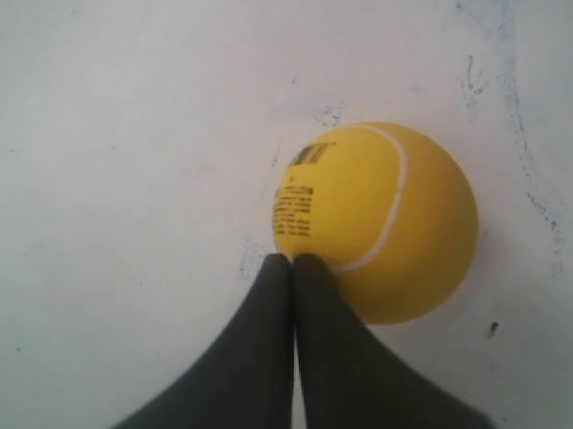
From this vantage point, how far off is the surface at x=161, y=260 (cm)? Just the number.
18.0
From the camera, how far is the yellow tennis ball seen at x=380, y=221 (cm)? Just the number.
11.6
Is the separation between the surface at x=270, y=69 and the camera under 8 centimetres? (yes/no)
no
distance camera the surface at x=503, y=209
Give it in cm. Just the number.
16.3
For this image, is the camera closer to the surface at x=53, y=258 or not, when compared with the surface at x=445, y=78? (yes/no)
no
